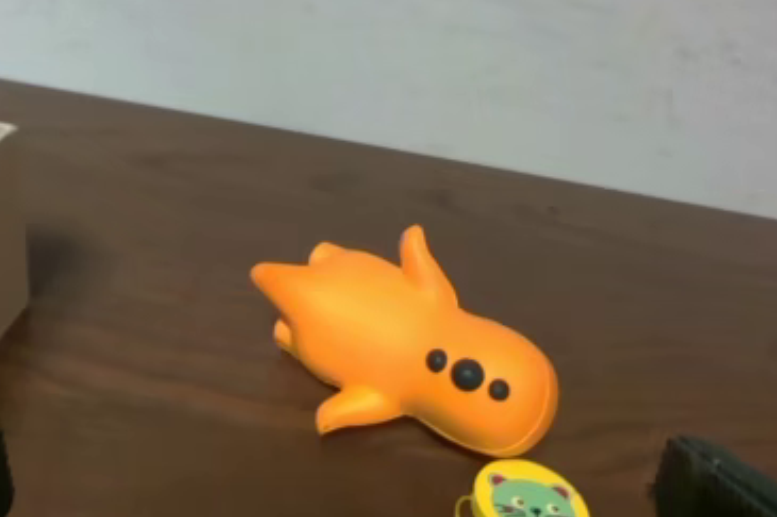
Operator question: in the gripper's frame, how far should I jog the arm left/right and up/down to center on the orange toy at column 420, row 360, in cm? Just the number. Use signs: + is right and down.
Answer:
[4.0, 10.7]
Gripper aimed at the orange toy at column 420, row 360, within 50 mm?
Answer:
Nope
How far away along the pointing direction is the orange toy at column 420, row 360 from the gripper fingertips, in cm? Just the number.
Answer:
18.0
